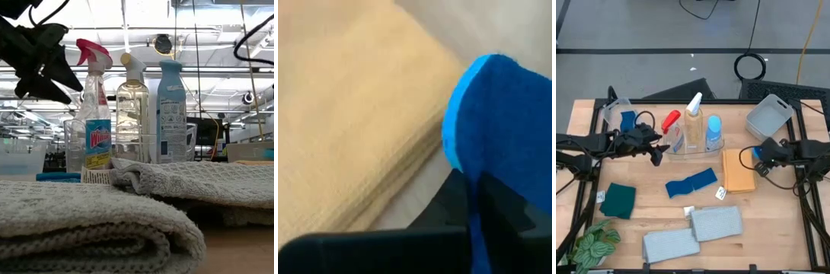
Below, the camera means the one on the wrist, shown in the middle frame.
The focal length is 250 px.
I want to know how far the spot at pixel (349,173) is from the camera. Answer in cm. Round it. 14 cm.
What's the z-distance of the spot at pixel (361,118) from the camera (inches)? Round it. 6 in.
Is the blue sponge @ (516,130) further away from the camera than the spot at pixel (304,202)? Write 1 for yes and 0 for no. 0
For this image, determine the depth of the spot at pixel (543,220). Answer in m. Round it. 0.06 m.
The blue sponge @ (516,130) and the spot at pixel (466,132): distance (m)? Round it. 0.03 m.
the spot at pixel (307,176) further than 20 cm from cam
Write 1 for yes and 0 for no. 0
